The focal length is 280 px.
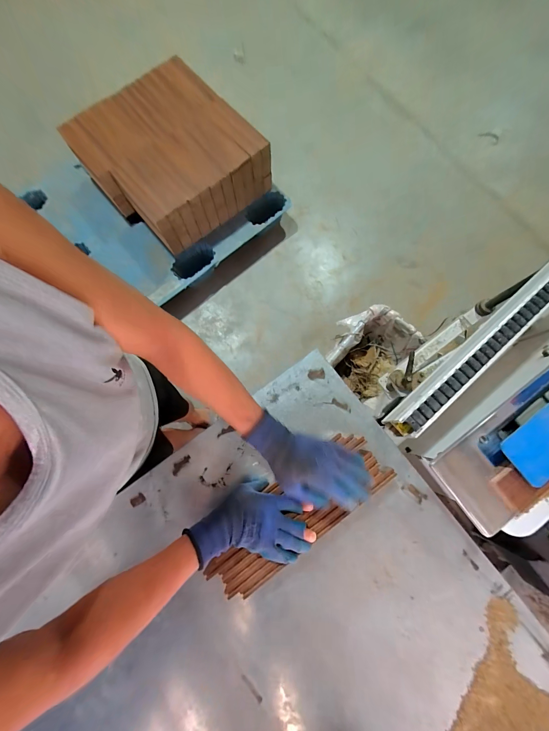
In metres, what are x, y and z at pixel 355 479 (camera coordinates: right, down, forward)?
(0.119, 0.168, 0.418)

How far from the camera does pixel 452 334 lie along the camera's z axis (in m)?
0.910

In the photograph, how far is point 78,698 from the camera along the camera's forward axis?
50.3 centimetres

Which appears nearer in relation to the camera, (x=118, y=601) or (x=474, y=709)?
(x=118, y=601)

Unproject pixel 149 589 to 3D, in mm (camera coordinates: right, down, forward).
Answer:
(-164, 295, 375)

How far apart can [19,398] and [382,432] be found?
0.574 m

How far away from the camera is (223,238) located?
1.396 m

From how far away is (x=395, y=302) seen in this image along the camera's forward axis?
1475 mm

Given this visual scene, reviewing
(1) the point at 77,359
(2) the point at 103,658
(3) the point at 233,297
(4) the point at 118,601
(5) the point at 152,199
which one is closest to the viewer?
(1) the point at 77,359

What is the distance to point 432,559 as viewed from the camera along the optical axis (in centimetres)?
54.4

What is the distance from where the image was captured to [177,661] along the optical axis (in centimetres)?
51.4

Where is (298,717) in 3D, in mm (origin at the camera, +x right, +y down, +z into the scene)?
(42, 617, 499)

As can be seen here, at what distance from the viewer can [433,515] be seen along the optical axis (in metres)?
0.562

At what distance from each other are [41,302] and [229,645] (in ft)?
2.121

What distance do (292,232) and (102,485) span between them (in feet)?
4.808

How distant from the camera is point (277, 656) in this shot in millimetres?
517

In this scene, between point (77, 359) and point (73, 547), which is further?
point (73, 547)

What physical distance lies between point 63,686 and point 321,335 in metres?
1.331

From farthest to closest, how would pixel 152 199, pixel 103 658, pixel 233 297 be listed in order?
pixel 233 297, pixel 152 199, pixel 103 658

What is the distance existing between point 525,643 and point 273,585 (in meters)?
0.467

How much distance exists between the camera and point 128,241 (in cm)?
148.5

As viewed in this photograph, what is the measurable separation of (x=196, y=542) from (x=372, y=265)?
1511 mm
